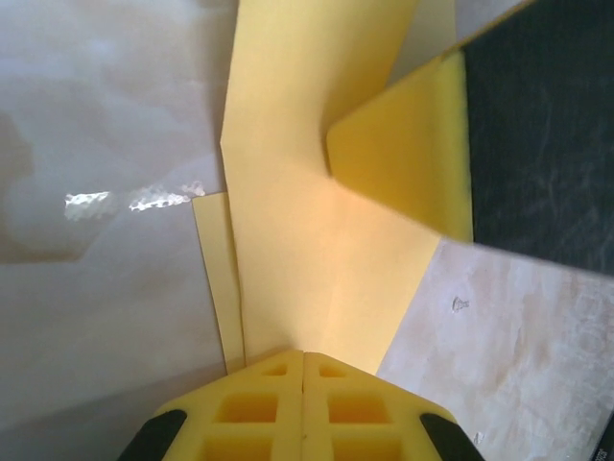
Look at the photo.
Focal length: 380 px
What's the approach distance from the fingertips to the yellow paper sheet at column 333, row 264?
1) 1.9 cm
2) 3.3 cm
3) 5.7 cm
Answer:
1)
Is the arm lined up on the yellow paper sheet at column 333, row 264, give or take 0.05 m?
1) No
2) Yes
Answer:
2)
